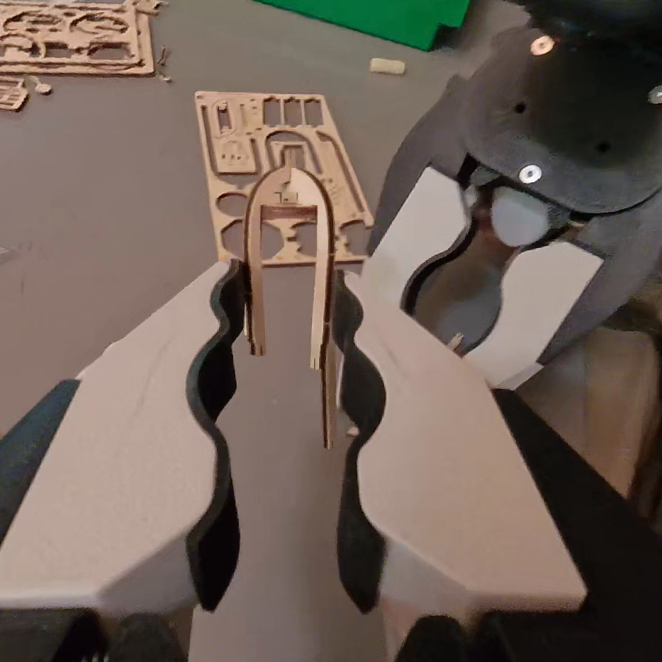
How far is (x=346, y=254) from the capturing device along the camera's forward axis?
0.30m

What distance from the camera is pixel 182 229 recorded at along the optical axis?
29.8 cm

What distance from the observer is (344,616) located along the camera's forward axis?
7.68 inches

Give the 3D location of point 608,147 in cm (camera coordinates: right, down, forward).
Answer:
(8.8, -6.0, 19.1)

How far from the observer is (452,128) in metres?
0.21

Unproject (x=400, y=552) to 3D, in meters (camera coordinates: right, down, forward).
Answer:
(0.008, 0.027, 0.070)

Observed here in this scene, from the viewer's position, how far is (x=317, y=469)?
0.746 ft

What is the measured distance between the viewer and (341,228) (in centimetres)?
32.2

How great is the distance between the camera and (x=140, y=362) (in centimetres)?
9.7

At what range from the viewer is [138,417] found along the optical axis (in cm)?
8.6

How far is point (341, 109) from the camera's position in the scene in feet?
1.32
